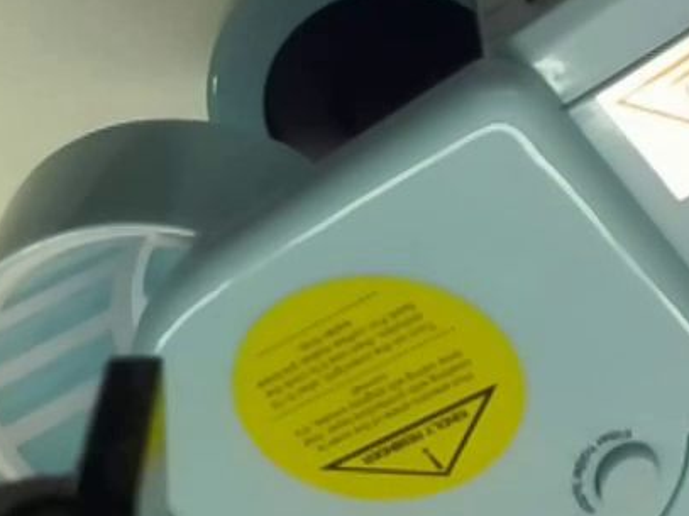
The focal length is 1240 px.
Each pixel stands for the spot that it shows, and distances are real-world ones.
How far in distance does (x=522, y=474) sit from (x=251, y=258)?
0.279 feet

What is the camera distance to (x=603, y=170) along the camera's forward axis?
0.255m

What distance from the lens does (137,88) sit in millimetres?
463

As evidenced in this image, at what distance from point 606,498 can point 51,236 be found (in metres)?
0.145

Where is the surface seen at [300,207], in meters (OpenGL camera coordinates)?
(-0.010, 0.011, -0.261)

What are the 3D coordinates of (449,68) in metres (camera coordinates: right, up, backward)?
(0.034, 0.062, -0.408)

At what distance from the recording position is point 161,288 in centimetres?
28.3

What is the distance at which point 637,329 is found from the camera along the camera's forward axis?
27.1 cm

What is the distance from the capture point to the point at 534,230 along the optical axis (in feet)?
0.848

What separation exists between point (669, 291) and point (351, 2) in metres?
0.175

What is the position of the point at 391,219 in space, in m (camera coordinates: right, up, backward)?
(0.009, 0.008, -0.258)

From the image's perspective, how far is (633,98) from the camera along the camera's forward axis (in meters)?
0.247

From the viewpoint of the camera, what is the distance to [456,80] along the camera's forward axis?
24.8 cm

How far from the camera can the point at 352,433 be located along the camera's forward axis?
29.3cm

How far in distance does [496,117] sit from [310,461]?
10.1 cm

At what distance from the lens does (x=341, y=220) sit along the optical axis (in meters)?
0.259
